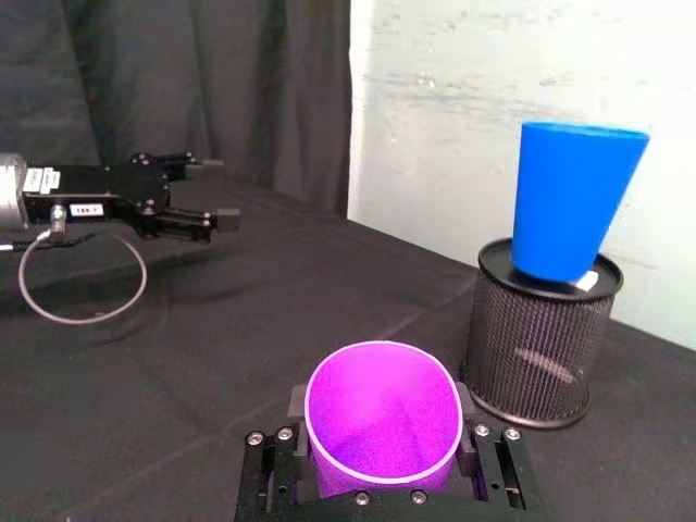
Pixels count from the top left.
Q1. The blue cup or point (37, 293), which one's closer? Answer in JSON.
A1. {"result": "blue cup"}

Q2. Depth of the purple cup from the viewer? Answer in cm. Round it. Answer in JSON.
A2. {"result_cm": 17}

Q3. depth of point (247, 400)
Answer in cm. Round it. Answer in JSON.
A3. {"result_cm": 29}

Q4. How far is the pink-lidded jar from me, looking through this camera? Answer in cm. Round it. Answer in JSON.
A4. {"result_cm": null}

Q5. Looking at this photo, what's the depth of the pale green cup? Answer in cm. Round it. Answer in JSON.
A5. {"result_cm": null}

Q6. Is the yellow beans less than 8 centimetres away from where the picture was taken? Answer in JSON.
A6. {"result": null}

